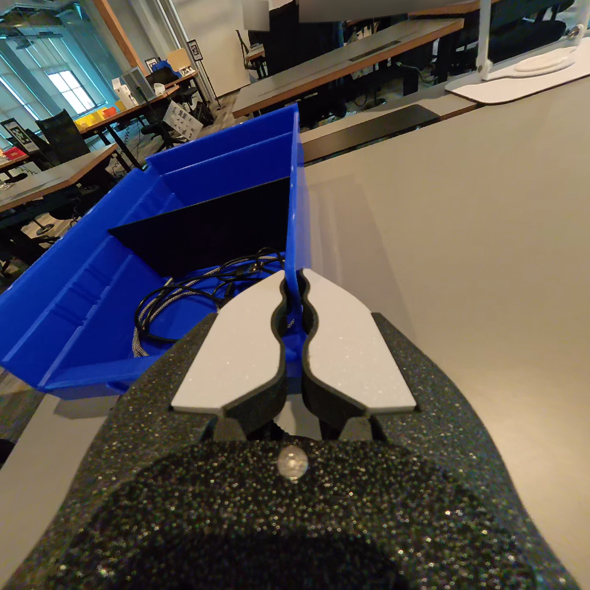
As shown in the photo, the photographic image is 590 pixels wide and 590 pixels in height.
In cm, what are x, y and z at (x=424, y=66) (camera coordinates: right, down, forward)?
(68.8, -121.5, 131.4)

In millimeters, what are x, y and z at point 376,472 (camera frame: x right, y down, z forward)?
(16, 35, 49)

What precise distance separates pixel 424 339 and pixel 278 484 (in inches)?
6.18

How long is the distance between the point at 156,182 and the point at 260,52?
3591 mm

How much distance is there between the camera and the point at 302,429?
159 millimetres

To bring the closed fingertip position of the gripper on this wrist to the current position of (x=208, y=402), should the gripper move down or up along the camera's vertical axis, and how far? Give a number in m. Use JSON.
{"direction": "down", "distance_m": 0.038}

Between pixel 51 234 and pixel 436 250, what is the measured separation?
4.49 m

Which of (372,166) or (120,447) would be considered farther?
(372,166)

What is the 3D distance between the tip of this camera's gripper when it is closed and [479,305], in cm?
13.7

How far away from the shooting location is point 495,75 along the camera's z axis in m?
0.41

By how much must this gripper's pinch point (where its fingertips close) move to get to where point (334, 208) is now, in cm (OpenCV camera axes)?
(4.9, -9.9, 16.8)

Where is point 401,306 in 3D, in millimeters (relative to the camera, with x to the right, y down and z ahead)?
(84, 9, 195)

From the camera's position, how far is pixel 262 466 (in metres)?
0.05

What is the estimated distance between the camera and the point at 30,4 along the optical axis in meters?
4.34

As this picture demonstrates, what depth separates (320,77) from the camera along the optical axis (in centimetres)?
129.1

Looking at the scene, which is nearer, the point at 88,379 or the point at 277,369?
the point at 277,369

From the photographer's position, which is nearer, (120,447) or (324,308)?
(120,447)

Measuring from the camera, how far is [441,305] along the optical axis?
0.19 meters

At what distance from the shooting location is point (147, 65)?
487.4 centimetres

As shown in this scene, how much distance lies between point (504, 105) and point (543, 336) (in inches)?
15.25

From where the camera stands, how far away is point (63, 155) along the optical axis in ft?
7.29

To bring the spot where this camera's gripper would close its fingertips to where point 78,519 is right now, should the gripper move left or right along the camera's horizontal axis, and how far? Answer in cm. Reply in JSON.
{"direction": "left", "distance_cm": 3.9}

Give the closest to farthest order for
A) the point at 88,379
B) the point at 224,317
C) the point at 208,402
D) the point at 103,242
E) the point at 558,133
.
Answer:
the point at 208,402 < the point at 224,317 < the point at 88,379 < the point at 103,242 < the point at 558,133

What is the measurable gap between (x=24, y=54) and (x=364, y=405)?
26.550 feet

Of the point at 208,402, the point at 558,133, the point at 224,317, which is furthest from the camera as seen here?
the point at 558,133

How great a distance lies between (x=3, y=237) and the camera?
2.12 m

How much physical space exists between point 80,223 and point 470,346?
0.34 meters
